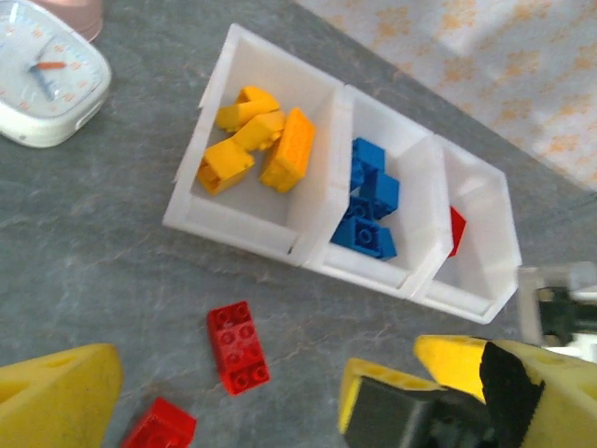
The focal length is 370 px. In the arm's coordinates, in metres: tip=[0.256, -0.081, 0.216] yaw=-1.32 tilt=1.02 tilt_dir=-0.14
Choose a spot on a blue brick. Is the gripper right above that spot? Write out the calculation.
Blue brick: pixel (355, 233)
Going straight down, the gripper lands at: (150, 388)
Error right in the picture ≈ 0.157 m
Error up in the picture ≈ 0.135 m
Picture right, in the arm's axes = (cos(yaw), sin(yaw)) = (cos(-1.32), sin(-1.32)) = (0.248, -0.969)
Picture up, in the arm's axes = (-sin(yaw), cos(yaw)) = (0.969, 0.248)
Move = error right × picture right + error up × picture up = 0.157 × (0.248, -0.969) + 0.135 × (0.969, 0.248) = (0.170, -0.119) m
Target = tip + move = (0.256, -0.081) + (0.170, -0.119) = (0.426, -0.200) m
Distance to move = √(0.170² + (-0.119)²) = 0.208 m
Lined up (within 0.02 m)? 0.208 ≥ 0.02, so no
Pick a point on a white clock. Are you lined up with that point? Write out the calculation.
White clock: pixel (54, 77)
Going straight down, the gripper lands at: (150, 388)
Error right in the picture ≈ -0.108 m
Error up in the picture ≈ 0.210 m
Picture right, in the arm's axes = (cos(yaw), sin(yaw)) = (cos(-1.32), sin(-1.32)) = (0.248, -0.969)
Picture up, in the arm's axes = (-sin(yaw), cos(yaw)) = (0.969, 0.248)
Move = error right × picture right + error up × picture up = -0.108 × (0.248, -0.969) + 0.210 × (0.969, 0.248) = (0.177, 0.157) m
Target = tip + move = (0.256, -0.081) + (0.177, 0.157) = (0.433, 0.076) m
Distance to move = √(0.177² + 0.157²) = 0.237 m
Lined up (within 0.02 m)? 0.237 ≥ 0.02, so no
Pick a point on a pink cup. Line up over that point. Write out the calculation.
Pink cup: pixel (84, 14)
Going straight down, the gripper lands at: (150, 388)
Error right in the picture ≈ -0.105 m
Error up in the picture ≈ 0.283 m
Picture right, in the arm's axes = (cos(yaw), sin(yaw)) = (cos(-1.32), sin(-1.32)) = (0.248, -0.969)
Picture up, in the arm's axes = (-sin(yaw), cos(yaw)) = (0.969, 0.248)
Move = error right × picture right + error up × picture up = -0.105 × (0.248, -0.969) + 0.283 × (0.969, 0.248) = (0.248, 0.172) m
Target = tip + move = (0.256, -0.081) + (0.248, 0.172) = (0.504, 0.091) m
Distance to move = √(0.248² + 0.172²) = 0.302 m
Lined up before the move (within 0.02 m)? 0.302 ≥ 0.02, so no
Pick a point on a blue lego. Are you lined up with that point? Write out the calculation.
Blue lego: pixel (380, 189)
Going straight down, the gripper lands at: (150, 388)
Error right in the picture ≈ 0.198 m
Error up in the picture ≈ 0.198 m
Picture right, in the arm's axes = (cos(yaw), sin(yaw)) = (cos(-1.32), sin(-1.32)) = (0.248, -0.969)
Picture up, in the arm's axes = (-sin(yaw), cos(yaw)) = (0.969, 0.248)
Move = error right × picture right + error up × picture up = 0.198 × (0.248, -0.969) + 0.198 × (0.969, 0.248) = (0.241, -0.143) m
Target = tip + move = (0.256, -0.081) + (0.241, -0.143) = (0.497, -0.224) m
Distance to move = √(0.241² + (-0.143)²) = 0.280 m
Lined up (within 0.02 m)? 0.280 ≥ 0.02, so no
